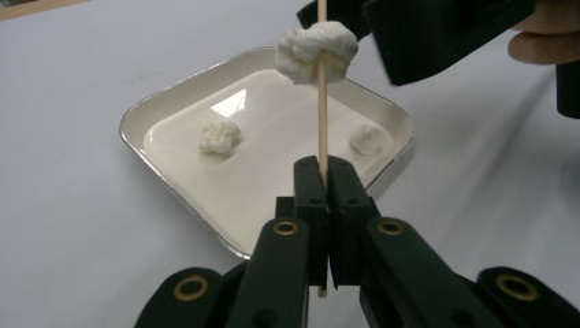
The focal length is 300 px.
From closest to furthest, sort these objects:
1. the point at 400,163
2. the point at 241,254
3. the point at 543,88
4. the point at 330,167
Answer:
the point at 330,167
the point at 241,254
the point at 400,163
the point at 543,88

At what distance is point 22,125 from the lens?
0.674 ft

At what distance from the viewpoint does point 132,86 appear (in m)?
0.238

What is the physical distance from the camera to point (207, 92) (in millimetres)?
230

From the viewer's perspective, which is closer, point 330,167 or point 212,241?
point 330,167

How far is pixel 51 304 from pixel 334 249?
0.447 feet

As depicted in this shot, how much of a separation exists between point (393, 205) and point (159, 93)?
0.171 metres

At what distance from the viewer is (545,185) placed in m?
0.192

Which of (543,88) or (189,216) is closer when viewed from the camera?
(189,216)

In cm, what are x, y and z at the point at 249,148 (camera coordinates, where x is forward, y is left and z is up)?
(19.8, 2.7, 1.1)

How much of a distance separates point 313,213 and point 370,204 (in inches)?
0.58

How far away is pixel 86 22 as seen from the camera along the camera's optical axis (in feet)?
1.002

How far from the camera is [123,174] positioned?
0.182 metres

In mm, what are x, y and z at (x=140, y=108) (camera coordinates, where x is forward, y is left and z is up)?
(197, 100, 37)

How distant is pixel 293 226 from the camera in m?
0.072

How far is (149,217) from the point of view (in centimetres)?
16.3

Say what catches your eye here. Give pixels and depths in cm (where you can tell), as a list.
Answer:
- thin wooden skewer [323, 114]
- tray [204, 186]: 17.6 cm

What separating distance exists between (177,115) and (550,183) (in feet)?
0.848
